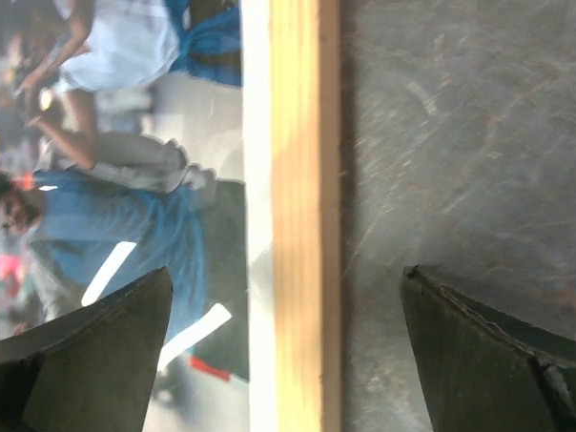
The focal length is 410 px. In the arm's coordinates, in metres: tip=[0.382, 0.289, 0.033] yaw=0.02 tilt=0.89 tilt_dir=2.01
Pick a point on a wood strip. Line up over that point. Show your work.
Wood strip: at (310, 269)
Going straight down, the gripper lands at: (308, 267)
Offset right in the picture ≈ 0.001 m
Offset up in the picture ≈ -0.001 m
Picture right, in the arm's axes = (cos(yaw), sin(yaw)) = (cos(0.02), sin(0.02)) = (1.000, 0.020)
Picture up, in the arm's axes = (-sin(yaw), cos(yaw)) = (-0.020, 1.000)
Move = offset right · picture right + offset up · picture up = 0.001 · (1.000, 0.020) + (-0.001) · (-0.020, 1.000) = (0.001, -0.001) m
Target = tip + move = (0.382, 0.289) + (0.001, -0.001) = (0.383, 0.288) m
Length of the move = √(0.001² + (-0.001)²) = 0.001 m
Lined up already (within 0.02 m)? 0.001 < 0.02, so yes
